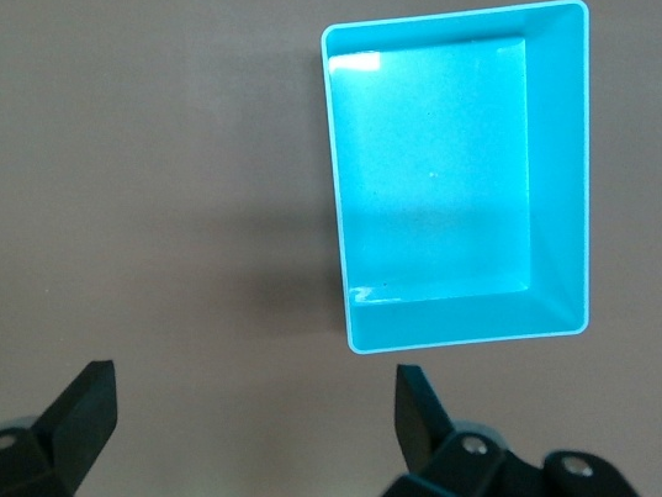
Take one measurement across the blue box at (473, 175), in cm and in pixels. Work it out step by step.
Actual size ~ 25.6 cm
Edge pixels: (335, 188), (587, 165)
Size in pixels = sqrt((587 - 335)**2 + (188 - 165)**2) = 253 px
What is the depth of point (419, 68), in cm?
53.5
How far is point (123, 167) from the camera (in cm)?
55.9
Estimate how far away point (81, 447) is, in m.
0.13
